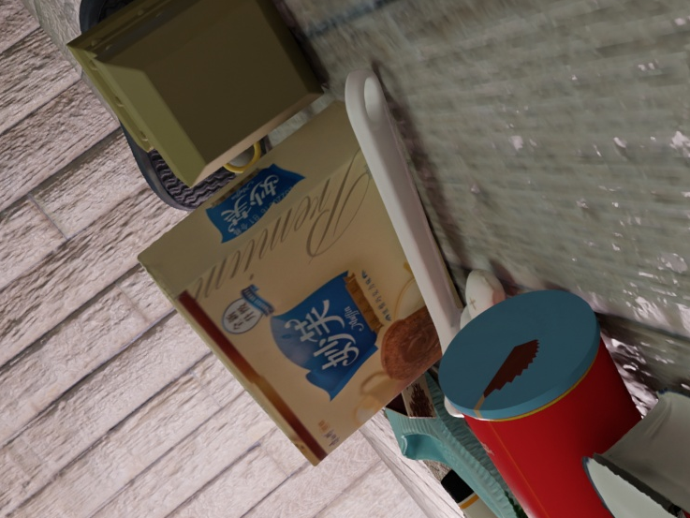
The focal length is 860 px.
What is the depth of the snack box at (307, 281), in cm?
55.4
